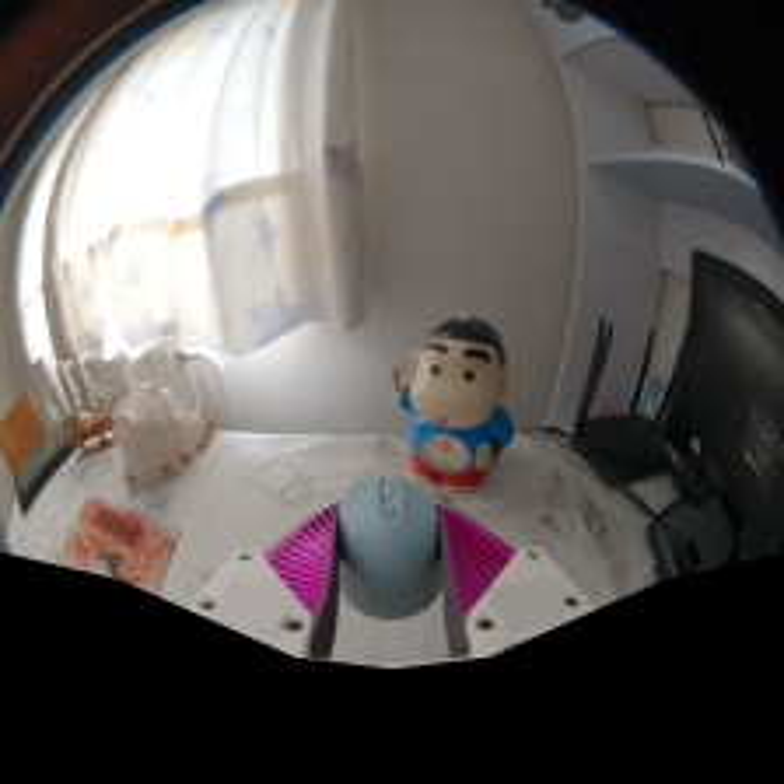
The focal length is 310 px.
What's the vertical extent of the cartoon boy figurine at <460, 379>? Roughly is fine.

212 mm

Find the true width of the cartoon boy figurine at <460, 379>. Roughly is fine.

100 mm

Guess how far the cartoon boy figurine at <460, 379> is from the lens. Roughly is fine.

309 mm

